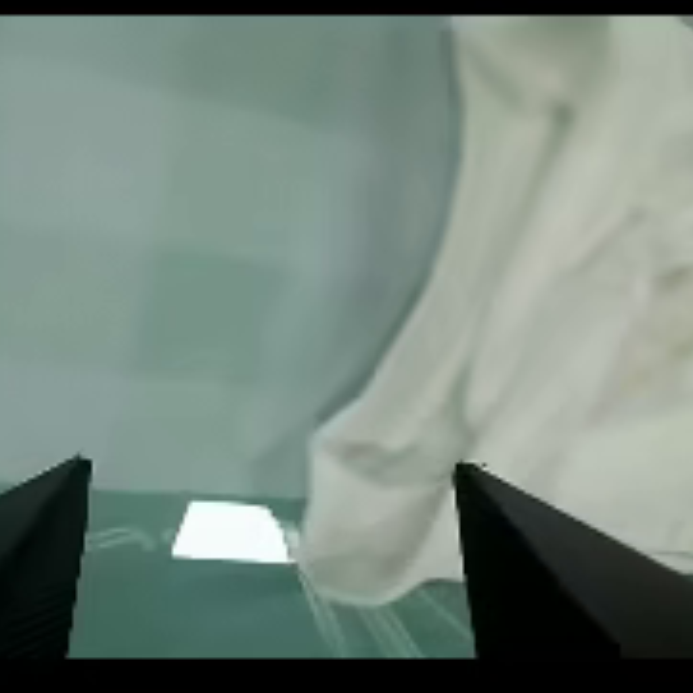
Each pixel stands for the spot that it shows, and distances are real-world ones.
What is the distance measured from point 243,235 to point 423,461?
0.11 metres

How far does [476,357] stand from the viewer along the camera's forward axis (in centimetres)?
30.9

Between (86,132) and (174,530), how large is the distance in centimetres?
13.3

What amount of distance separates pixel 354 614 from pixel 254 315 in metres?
0.14

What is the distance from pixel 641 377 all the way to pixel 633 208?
2.87 inches

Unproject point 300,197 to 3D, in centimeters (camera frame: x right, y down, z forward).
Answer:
(-1.3, -4.1, 25.5)

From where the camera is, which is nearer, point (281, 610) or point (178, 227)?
point (178, 227)

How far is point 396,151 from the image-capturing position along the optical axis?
25.9cm

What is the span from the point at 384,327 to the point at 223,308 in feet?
0.18

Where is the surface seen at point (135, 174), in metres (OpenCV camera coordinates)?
(-0.053, -0.044, 0.231)

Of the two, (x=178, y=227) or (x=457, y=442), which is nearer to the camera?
(x=178, y=227)

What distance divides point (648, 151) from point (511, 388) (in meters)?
0.09

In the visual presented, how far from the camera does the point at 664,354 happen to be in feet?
1.14

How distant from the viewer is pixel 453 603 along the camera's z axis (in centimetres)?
36.7

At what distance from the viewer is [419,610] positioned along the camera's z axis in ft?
1.19

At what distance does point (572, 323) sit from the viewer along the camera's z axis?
319 mm

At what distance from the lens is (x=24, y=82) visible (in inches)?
8.24

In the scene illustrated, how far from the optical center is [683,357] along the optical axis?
352 mm

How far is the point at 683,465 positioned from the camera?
0.39 m

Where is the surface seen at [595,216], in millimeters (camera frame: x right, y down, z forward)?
(79, -41, 299)
